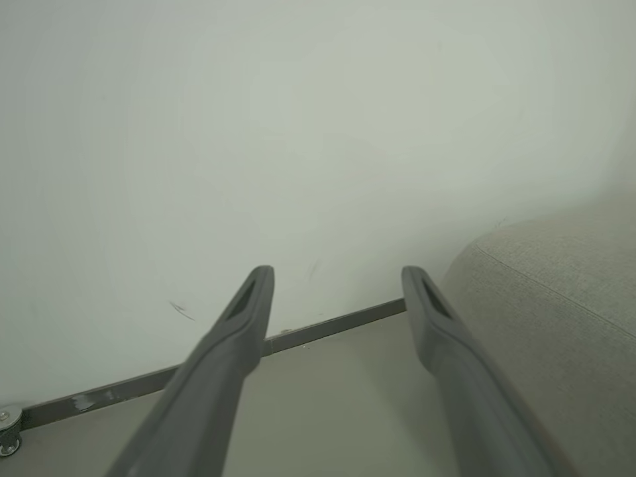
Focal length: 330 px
Which one's nearer, the spot at pixel (558, 193) or the pale wall at (252, 132)?
Answer:
The pale wall at (252, 132).
what depth is the dark baseboard at (331, 324) at
Give it in mm.
Answer:
809 mm.
Tell me the distance from the viewpoint to the spot at pixel (339, 277). Give it in mm.
Answer:
762 mm.
Tell me: the spot at pixel (185, 293) or the spot at pixel (100, 149), which is nearer the camera?
Answer:
The spot at pixel (100, 149).
Can you tell how far the small caster at (0, 448) is from the camera in mm?
Answer:
559 mm.
Tell me the distance from the camera to the spot at pixel (417, 80). Give it in mm.
Answer:
614 mm.
Depth reading at the spot at pixel (328, 199) in mm?
Answer:
661 mm.
What's the 3D distance the small caster at (0, 448) to the pale wall at (252, 132) in mm?
Answer:
692 mm.
